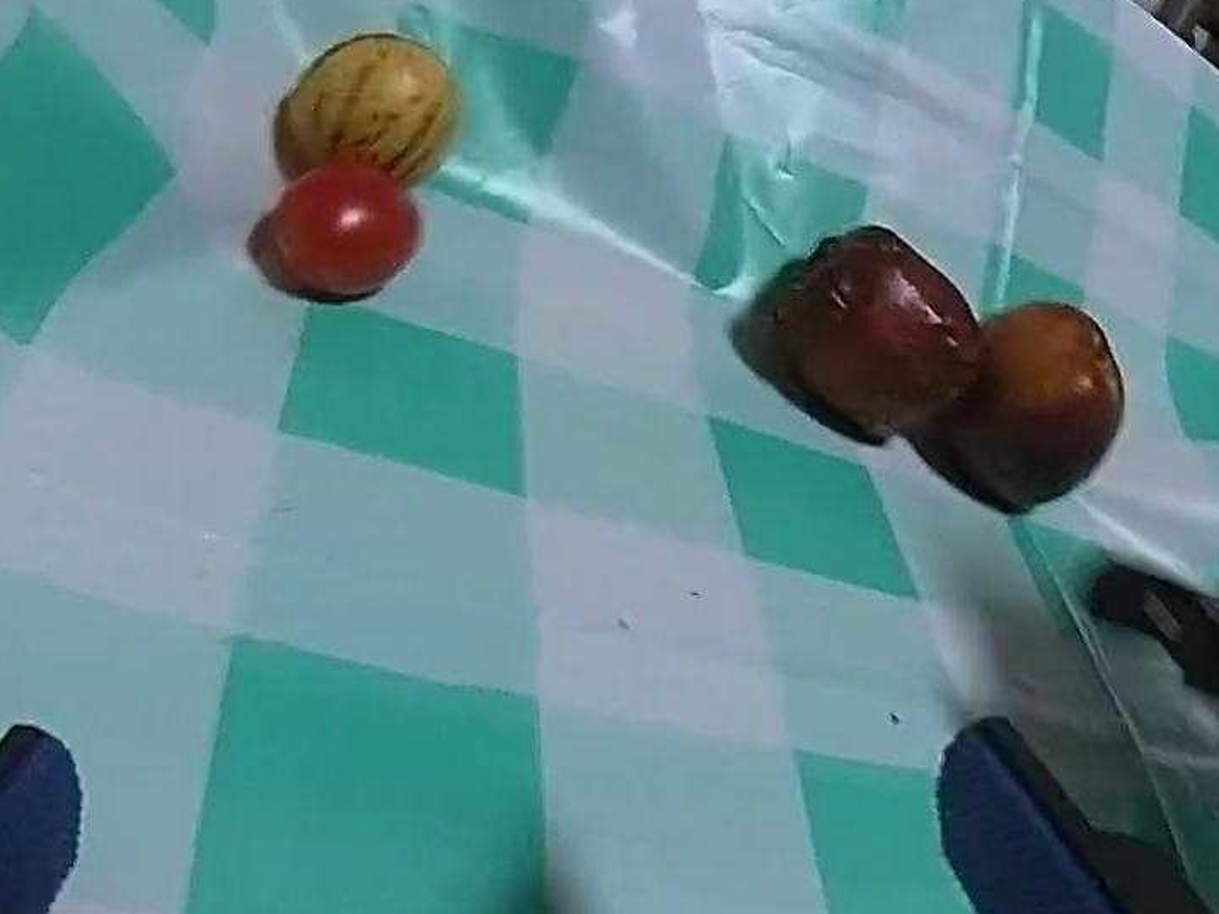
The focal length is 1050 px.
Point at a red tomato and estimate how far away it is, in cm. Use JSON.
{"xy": [341, 224], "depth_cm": 25.2}
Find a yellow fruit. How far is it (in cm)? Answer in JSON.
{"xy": [379, 101], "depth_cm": 26.2}
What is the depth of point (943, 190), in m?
0.35
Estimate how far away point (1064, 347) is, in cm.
29.8
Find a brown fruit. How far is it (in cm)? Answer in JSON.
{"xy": [1023, 439], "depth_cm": 29.9}
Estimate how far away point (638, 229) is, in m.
0.33
